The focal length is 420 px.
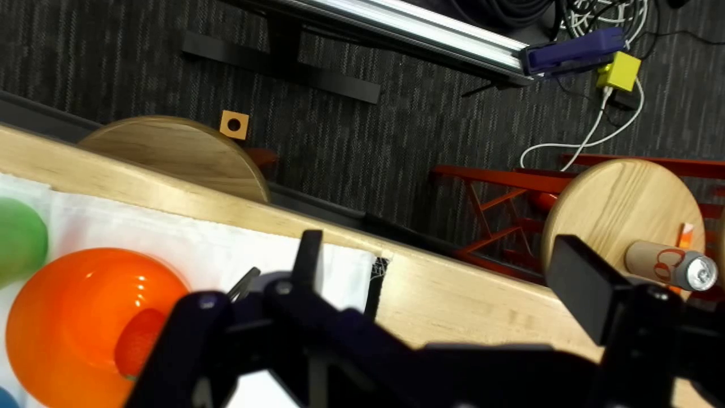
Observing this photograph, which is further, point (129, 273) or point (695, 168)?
point (695, 168)

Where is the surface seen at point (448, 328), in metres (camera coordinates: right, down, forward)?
(0.078, 0.114, 0.378)

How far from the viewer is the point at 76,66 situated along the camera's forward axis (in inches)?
53.51

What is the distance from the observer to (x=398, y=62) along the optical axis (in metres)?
1.525

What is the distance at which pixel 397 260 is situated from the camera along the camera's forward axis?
1.200 feet

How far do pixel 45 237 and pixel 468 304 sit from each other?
0.349 meters

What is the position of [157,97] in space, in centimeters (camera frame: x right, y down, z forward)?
(-69.6, -35.8, 140.3)

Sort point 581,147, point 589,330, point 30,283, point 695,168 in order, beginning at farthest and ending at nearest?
point 581,147
point 695,168
point 30,283
point 589,330

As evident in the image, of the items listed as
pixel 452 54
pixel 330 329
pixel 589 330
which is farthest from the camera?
pixel 452 54

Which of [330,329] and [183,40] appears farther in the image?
[183,40]

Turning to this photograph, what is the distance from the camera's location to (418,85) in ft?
5.069

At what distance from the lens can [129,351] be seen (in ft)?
0.958

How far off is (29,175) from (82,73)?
1312 millimetres

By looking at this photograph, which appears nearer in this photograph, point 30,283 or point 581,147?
point 30,283

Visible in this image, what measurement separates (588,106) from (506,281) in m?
1.580

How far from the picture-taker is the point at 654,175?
0.818 meters

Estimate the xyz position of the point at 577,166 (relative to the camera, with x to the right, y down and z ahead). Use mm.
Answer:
(874, -150, 1691)

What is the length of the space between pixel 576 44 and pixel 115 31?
4.844ft

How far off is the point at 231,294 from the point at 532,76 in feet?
1.157

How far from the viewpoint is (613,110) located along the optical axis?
1.723 m

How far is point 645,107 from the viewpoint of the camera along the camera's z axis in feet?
5.803

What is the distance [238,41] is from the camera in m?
1.431

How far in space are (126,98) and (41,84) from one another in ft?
0.842
